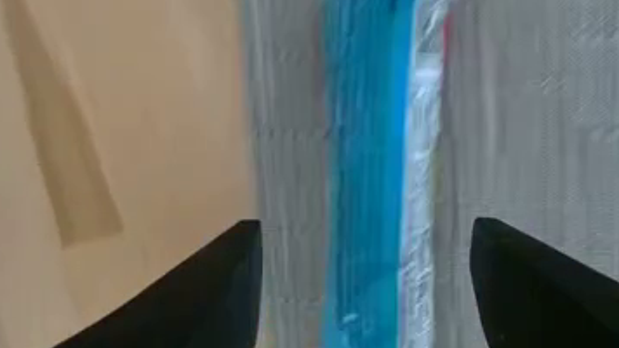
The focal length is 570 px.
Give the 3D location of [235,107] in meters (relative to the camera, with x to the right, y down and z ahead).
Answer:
(-0.023, -0.021, 0.173)

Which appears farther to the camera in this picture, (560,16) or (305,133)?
(305,133)

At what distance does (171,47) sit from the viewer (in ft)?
0.579

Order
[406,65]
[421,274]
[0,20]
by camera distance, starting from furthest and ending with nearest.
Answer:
[0,20] → [421,274] → [406,65]

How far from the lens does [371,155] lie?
146 mm

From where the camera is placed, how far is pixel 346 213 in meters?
0.153

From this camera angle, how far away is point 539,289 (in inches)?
3.08

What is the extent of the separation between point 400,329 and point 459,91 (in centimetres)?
6.7

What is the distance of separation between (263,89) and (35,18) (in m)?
0.090

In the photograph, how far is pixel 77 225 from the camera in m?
0.207

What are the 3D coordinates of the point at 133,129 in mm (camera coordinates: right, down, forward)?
(-59, -15, 188)

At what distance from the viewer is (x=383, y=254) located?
15.0 cm

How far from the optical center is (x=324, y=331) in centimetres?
17.0

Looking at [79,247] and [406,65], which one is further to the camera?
[79,247]

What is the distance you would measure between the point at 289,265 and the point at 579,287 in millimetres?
113

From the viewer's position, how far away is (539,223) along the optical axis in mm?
149

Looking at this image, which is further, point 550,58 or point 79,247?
point 79,247

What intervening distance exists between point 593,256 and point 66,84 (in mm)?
173

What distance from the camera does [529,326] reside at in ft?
0.269

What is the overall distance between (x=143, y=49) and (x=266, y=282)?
0.278 ft

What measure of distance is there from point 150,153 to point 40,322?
0.300 ft

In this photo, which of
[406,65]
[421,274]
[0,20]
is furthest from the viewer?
[0,20]

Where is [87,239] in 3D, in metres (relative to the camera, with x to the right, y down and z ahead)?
(-0.080, 0.023, 0.206)
